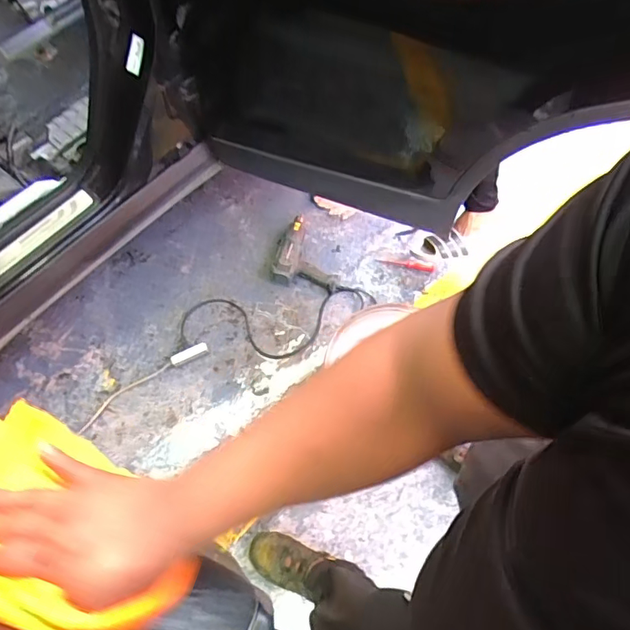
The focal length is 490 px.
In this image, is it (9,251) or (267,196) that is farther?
(267,196)

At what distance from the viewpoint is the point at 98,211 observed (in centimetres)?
107.4

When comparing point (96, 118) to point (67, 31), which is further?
point (67, 31)

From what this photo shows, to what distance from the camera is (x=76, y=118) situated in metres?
1.247

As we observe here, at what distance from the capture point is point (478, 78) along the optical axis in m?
1.027

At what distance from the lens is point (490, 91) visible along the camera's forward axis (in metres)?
1.065

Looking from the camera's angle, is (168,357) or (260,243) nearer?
(168,357)

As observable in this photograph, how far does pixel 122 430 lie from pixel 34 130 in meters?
0.837

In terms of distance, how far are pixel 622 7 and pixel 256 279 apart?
1.068 metres

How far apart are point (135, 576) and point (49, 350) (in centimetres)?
122.6

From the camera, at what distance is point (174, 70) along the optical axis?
104.9 centimetres

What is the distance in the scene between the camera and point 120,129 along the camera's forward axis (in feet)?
3.552

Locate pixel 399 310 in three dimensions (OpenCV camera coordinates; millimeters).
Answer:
(190, -10, 1101)

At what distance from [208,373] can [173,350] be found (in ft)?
0.396

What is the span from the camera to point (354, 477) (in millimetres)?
366

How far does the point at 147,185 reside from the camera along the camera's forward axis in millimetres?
1134

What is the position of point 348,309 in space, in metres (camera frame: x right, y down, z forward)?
(0.101, -0.018, 1.473)

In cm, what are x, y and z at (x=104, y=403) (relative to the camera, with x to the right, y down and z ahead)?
(-58.2, 24.5, 135.3)

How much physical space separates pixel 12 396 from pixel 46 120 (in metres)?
0.755

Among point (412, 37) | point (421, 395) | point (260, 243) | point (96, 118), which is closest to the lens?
point (421, 395)

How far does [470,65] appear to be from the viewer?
97.9cm

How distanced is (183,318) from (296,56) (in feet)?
2.582

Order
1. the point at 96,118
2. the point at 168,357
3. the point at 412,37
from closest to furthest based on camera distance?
the point at 412,37, the point at 96,118, the point at 168,357
